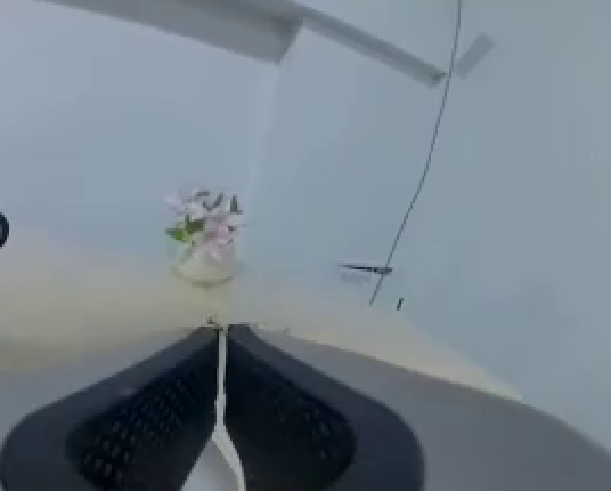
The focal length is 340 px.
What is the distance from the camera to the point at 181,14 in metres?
0.85

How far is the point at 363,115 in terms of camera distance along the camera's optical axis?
1198mm

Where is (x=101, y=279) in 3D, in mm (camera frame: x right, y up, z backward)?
(-345, -73, -539)

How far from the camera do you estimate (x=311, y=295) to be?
2.505ft

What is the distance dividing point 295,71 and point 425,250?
95.4 cm

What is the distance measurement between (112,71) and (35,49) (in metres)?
0.24

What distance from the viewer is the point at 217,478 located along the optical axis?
0.880ft

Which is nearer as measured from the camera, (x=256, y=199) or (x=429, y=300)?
(x=256, y=199)

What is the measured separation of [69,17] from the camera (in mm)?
683

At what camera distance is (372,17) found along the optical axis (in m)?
1.04

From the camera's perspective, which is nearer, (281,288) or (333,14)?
(281,288)

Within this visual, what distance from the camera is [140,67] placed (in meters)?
0.84

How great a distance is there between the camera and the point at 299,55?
100.0 cm

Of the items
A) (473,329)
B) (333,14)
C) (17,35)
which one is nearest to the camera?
(17,35)

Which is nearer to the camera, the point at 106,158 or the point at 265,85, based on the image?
the point at 106,158

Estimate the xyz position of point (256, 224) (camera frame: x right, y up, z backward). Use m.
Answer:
(-0.158, 0.065, -1.130)

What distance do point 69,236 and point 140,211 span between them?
9.18 inches

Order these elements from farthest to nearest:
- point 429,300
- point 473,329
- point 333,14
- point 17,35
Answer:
1. point 429,300
2. point 473,329
3. point 333,14
4. point 17,35

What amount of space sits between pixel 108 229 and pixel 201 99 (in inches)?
20.00

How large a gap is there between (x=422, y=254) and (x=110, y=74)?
1408mm

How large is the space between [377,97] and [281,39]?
1.354 ft

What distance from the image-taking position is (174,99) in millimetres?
931

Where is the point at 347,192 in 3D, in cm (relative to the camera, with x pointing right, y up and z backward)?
(15.5, 18.5, -125.7)
